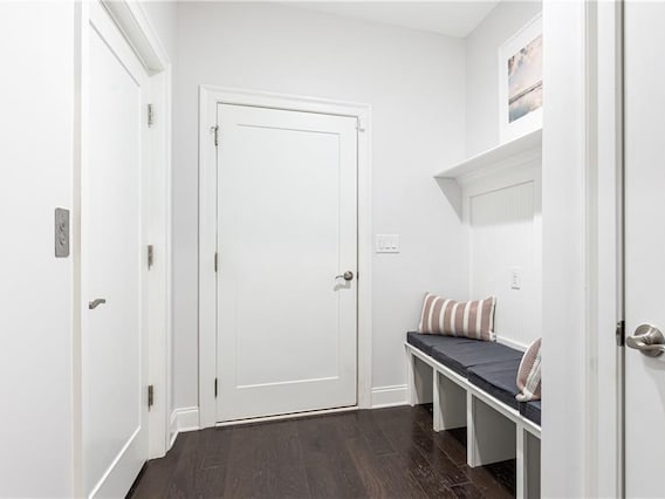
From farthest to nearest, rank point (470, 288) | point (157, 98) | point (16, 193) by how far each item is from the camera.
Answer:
point (470, 288) → point (157, 98) → point (16, 193)

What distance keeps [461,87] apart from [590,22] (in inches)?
74.3

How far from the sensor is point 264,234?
7.27 ft

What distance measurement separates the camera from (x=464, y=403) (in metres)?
2.13

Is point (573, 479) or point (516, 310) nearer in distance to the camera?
point (573, 479)

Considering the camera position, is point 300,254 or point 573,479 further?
point 300,254

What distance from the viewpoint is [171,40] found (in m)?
1.96

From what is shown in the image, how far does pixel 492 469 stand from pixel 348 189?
1836mm

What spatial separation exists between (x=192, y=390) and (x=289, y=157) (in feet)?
5.36

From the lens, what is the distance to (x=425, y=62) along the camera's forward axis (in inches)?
99.3

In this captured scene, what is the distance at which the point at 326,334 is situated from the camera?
7.61 ft

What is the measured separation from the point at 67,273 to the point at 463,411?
221cm

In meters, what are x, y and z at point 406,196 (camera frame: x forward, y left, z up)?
(2.48, -0.56, 0.40)

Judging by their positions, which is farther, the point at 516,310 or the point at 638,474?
the point at 516,310

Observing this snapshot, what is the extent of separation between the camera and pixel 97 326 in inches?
49.1

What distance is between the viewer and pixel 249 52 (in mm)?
2199

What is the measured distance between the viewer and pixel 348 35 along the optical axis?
2370mm

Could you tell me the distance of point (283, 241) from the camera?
2248mm

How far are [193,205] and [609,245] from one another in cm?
204

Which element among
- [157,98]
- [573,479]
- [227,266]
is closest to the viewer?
[573,479]

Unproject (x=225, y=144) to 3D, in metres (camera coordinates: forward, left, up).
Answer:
(2.16, 0.70, 0.68)

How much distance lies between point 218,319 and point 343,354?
0.89 metres

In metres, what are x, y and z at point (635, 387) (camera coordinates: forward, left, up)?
(0.80, -0.74, -0.34)
